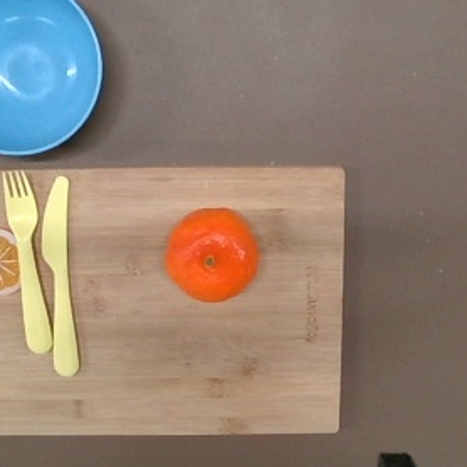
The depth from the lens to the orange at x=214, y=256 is 49.0 centimeters.
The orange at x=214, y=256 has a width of 6.9 centimeters.
